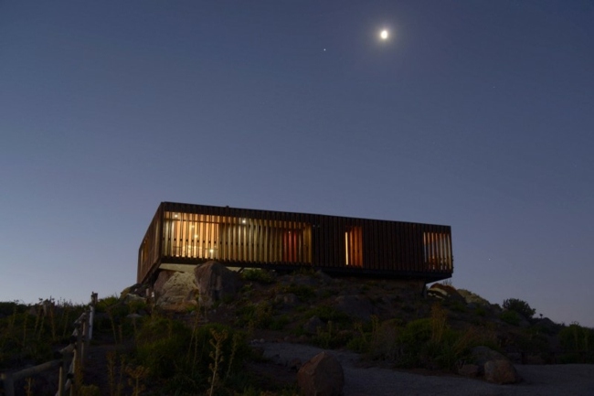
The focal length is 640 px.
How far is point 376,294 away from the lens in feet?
80.9

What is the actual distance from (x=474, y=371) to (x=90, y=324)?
711cm

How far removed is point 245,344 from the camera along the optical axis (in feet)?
34.7

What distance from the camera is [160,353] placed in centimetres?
928

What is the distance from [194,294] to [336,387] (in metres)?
15.4

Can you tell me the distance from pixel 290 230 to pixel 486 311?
9.22m

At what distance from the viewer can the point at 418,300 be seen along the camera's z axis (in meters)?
25.4

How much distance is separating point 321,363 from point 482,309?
16812mm

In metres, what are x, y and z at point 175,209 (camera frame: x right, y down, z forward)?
(-5.11, 0.50, 26.61)

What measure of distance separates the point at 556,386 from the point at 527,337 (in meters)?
8.97

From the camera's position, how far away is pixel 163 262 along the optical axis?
85.5 feet

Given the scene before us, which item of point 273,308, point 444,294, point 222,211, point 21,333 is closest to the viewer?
point 21,333

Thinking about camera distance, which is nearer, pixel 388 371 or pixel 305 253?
pixel 388 371

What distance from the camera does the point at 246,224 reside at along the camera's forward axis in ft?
91.8

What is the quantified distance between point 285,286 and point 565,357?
10.4m

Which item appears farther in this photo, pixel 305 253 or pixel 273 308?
pixel 305 253

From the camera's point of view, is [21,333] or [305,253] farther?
[305,253]

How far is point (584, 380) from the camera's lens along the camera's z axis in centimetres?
1134

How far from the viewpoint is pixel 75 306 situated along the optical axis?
671 inches

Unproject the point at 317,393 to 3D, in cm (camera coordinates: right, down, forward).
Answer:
(29, 277, 898)

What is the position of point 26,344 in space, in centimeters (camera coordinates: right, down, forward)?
(-463, 251, 1090)

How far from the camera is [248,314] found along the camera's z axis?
20109mm

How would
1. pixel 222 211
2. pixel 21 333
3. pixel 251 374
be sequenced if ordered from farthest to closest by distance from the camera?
pixel 222 211 > pixel 21 333 > pixel 251 374
